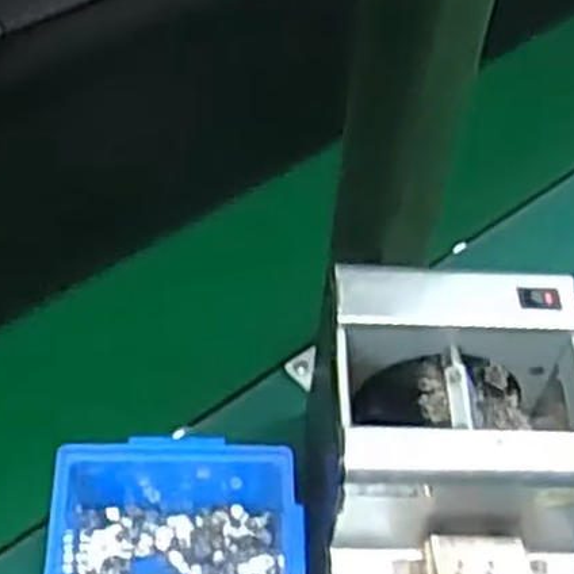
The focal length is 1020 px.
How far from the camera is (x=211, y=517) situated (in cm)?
56.4

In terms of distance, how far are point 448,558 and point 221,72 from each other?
2.342ft

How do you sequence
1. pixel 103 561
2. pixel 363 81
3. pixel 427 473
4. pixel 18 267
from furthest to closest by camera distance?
pixel 18 267
pixel 103 561
pixel 363 81
pixel 427 473

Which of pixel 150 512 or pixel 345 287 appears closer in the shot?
pixel 345 287

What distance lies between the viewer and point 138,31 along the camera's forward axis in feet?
3.482

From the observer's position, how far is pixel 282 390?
638 mm

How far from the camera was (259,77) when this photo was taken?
106.0 cm

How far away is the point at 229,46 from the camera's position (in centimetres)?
105.0

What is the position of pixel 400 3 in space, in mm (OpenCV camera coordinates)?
(49, -123, 454)

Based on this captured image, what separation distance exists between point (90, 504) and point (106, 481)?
0.66 inches

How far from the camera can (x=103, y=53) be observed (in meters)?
1.085

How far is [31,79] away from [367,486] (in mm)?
778

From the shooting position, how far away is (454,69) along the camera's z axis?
0.483m

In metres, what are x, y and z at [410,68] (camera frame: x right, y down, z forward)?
(0.056, -0.099, 0.469)

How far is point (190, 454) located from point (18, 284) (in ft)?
2.255

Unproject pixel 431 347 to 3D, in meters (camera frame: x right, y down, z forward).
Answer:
(0.073, 0.031, 0.516)

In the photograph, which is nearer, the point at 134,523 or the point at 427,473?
the point at 427,473

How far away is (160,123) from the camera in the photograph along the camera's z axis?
3.627ft

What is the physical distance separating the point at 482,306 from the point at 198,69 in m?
0.645

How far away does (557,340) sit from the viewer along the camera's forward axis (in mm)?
515

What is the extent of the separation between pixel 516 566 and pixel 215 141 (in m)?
0.722

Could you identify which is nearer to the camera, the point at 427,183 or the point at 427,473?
the point at 427,473

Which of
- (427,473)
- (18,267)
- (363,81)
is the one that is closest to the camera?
(427,473)
